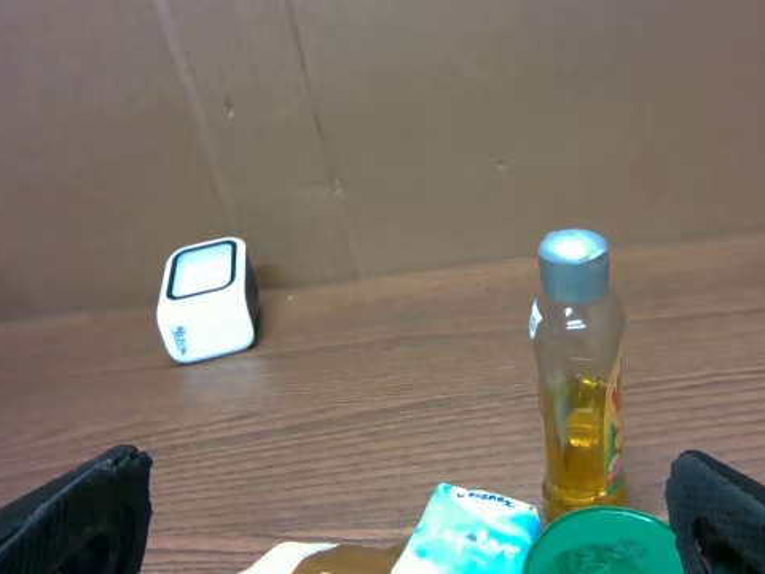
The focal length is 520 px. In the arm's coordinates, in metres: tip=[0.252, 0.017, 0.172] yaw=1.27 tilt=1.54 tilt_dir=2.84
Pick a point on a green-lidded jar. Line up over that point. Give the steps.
Green-lidded jar: pixel (603, 541)
Going straight down, the gripper lands: below the picture
Offset right in the picture ≈ 0.050 m
Offset up in the picture ≈ 0.059 m
Picture right, in the arm's axes = (cos(yaw), sin(yaw)) = (cos(1.27), sin(1.27)) = (0.296, 0.955)
Picture up, in the arm's axes = (-sin(yaw), cos(yaw)) = (-0.955, 0.296)
Move = offset right * picture right + offset up * picture up = 0.050 * (0.296, 0.955) + 0.059 * (-0.955, 0.296) = (-0.042, 0.065) m
Target = tip + move = (0.252, 0.017) + (-0.042, 0.065) = (0.210, 0.082) m
Length of the move = sqrt((-0.042)^2 + 0.065^2) = 0.077 m
Lined up to begin with (within 0.02 m)? 0.077 >= 0.02, so no
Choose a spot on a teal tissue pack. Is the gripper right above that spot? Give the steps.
Teal tissue pack: pixel (472, 531)
Going straight down, the gripper lands: below the picture
Offset right in the picture ≈ 0.001 m
Offset up in the picture ≈ 0.084 m
Picture right, in the arm's axes = (cos(yaw), sin(yaw)) = (cos(1.27), sin(1.27)) = (0.296, 0.955)
Picture up, in the arm's axes = (-sin(yaw), cos(yaw)) = (-0.955, 0.296)
Move = offset right * picture right + offset up * picture up = 0.001 * (0.296, 0.955) + 0.084 * (-0.955, 0.296) = (-0.080, 0.026) m
Target = tip + move = (0.252, 0.017) + (-0.080, 0.026) = (0.172, 0.043) m
Length of the move = sqrt((-0.080)^2 + 0.026^2) = 0.084 m
Lined up (within 0.02 m)? 0.084 >= 0.02, so no
